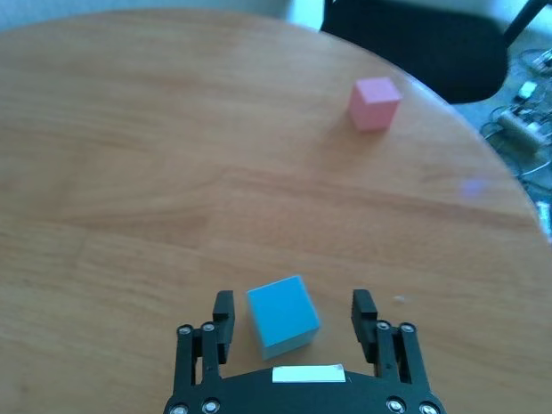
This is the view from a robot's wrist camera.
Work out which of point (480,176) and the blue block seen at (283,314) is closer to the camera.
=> the blue block seen at (283,314)
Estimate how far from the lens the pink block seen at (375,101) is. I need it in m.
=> 0.276 m
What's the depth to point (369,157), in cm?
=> 28.3 cm
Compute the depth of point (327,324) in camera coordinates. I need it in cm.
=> 20.4 cm
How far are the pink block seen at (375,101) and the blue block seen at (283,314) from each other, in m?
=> 0.186 m
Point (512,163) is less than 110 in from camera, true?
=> yes
